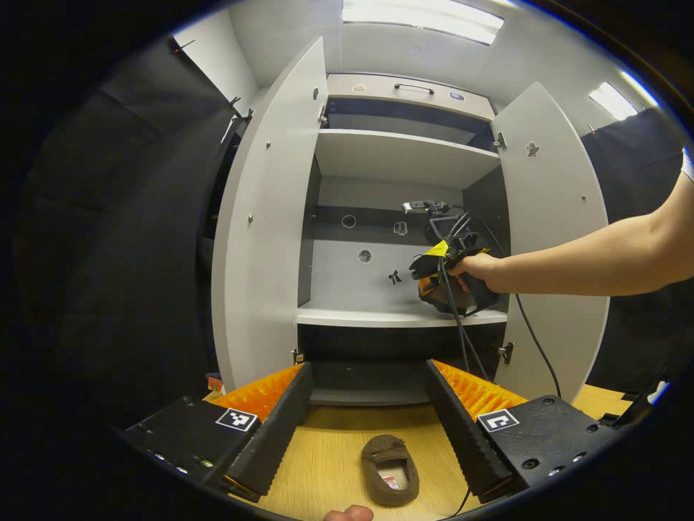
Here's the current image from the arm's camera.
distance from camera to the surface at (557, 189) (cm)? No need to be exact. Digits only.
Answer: 27
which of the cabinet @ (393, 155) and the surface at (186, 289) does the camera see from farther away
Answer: surface at (186, 289)
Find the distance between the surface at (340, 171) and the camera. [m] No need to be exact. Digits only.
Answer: 0.66
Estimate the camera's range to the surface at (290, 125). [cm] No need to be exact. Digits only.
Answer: 27
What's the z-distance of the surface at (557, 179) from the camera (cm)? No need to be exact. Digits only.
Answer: 26
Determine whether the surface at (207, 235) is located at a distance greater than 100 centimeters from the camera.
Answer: no
